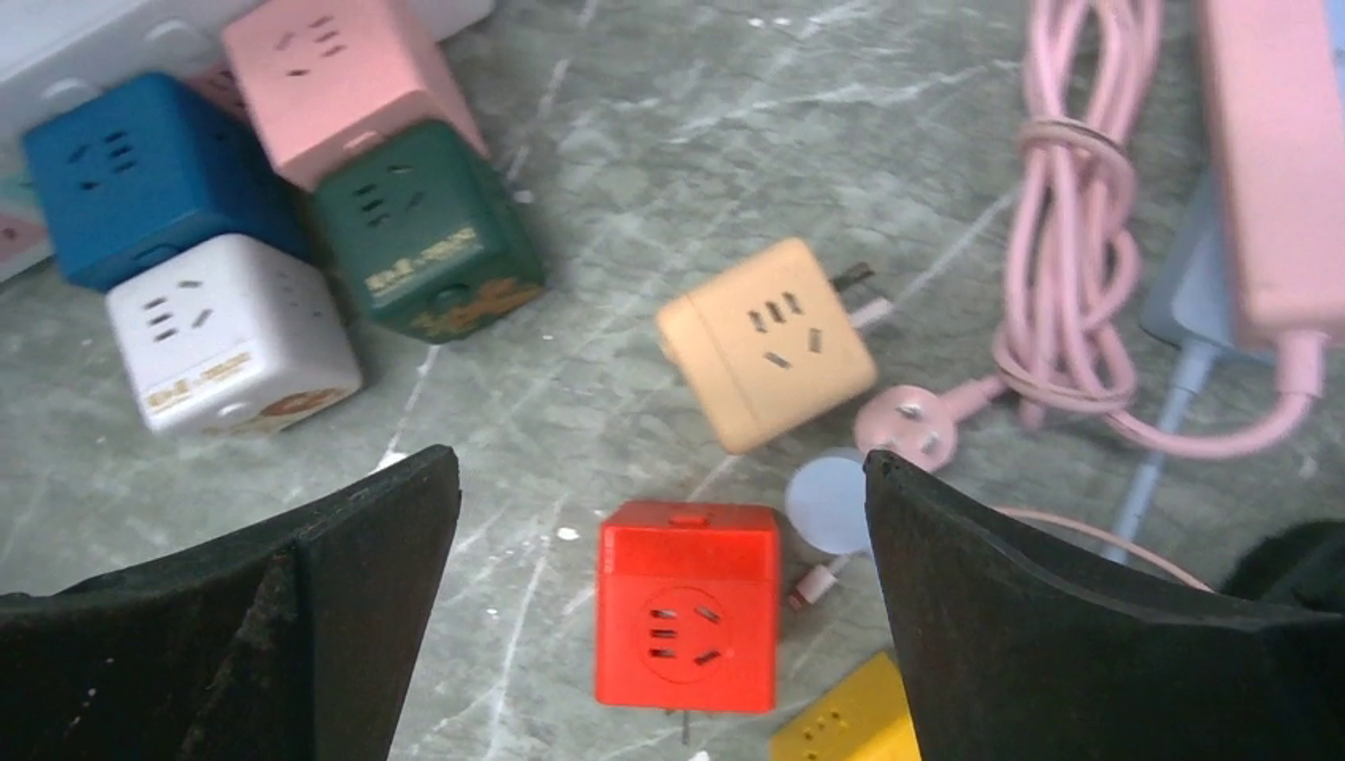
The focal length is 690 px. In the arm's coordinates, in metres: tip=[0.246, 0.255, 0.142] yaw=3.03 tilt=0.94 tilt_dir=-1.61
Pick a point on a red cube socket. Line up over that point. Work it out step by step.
Red cube socket: at (689, 555)
Going straight down, the gripper lands at: (707, 444)
Offset right in the picture ≈ -0.001 m
Offset up in the picture ≈ -0.034 m
Picture right, in the arm's axes = (cos(yaw), sin(yaw)) = (cos(3.03), sin(3.03)) = (-0.994, 0.111)
Picture up, in the arm's axes = (-sin(yaw), cos(yaw)) = (-0.111, -0.994)
Move = offset right × picture right + offset up × picture up = -0.001 × (-0.994, 0.111) + (-0.034) × (-0.111, -0.994) = (0.005, 0.034) m
Target = tip + move = (0.246, 0.255) + (0.005, 0.034) = (0.251, 0.289) m
Length of the move = √(0.005² + 0.034²) = 0.034 m
Lined up before the move (within 0.02 m)? 0.034 ≥ 0.02, so no
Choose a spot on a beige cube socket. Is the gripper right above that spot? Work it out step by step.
Beige cube socket: at (763, 344)
Going straight down, the gripper lands at: (707, 444)
Offset right in the picture ≈ 0.023 m
Offset up in the picture ≈ 0.034 m
Picture right, in the arm's axes = (cos(yaw), sin(yaw)) = (cos(3.03), sin(3.03)) = (-0.994, 0.111)
Picture up, in the arm's axes = (-sin(yaw), cos(yaw)) = (-0.111, -0.994)
Move = offset right × picture right + offset up × picture up = 0.023 × (-0.994, 0.111) + 0.034 × (-0.111, -0.994) = (-0.027, -0.031) m
Target = tip + move = (0.246, 0.255) + (-0.027, -0.031) = (0.219, 0.224) m
Length of the move = √((-0.027)² + (-0.031)²) = 0.041 m
Lined up (within 0.02 m)? 0.041 ≥ 0.02, so no
